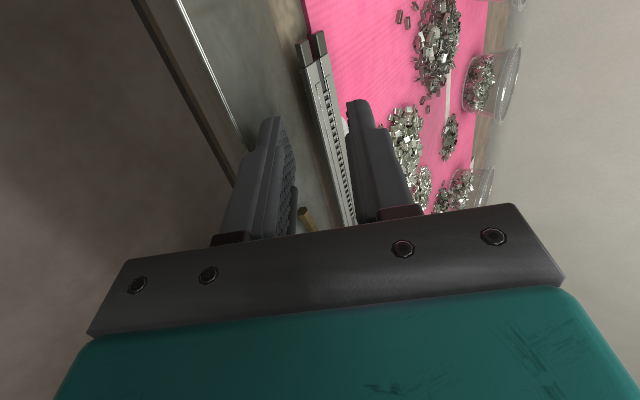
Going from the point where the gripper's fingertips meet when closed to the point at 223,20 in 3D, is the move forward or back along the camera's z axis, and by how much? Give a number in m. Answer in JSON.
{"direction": "back", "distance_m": 0.018}

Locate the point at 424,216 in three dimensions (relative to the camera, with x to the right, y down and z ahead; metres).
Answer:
(0.023, 0.004, 0.067)

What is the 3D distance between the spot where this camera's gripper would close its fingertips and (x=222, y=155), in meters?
0.066

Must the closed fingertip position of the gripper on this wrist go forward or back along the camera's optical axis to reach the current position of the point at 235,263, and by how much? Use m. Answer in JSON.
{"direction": "back", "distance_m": 0.082}

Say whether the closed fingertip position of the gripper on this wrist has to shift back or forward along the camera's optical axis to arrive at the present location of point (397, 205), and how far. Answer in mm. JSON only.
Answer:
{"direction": "back", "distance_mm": 66}

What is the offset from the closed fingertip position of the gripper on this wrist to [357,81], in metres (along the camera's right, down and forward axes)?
(0.029, -0.055, 0.073)

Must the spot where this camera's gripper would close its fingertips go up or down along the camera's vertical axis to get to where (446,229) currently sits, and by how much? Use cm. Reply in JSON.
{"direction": "down", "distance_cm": 4.0}

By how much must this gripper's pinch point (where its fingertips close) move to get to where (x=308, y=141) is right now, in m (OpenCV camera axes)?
(-0.007, -0.006, 0.050)

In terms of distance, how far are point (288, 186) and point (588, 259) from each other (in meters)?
1.176

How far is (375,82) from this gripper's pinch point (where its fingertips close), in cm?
12.3

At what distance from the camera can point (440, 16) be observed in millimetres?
307

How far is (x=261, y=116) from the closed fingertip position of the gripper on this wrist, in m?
0.036

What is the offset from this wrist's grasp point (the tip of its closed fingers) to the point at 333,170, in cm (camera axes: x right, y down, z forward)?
(1.0, 1.3, 5.8)

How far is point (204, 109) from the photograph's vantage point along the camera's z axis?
155 millimetres

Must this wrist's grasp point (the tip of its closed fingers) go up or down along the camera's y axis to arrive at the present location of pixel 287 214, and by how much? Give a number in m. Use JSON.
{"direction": "down", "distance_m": 0.039}

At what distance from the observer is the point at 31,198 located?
66.1 centimetres

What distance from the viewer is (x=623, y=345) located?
1.061 meters

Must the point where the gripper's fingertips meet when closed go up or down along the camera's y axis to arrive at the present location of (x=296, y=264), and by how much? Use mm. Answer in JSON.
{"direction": "down", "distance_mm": 47}

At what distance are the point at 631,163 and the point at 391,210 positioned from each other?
95.2 centimetres
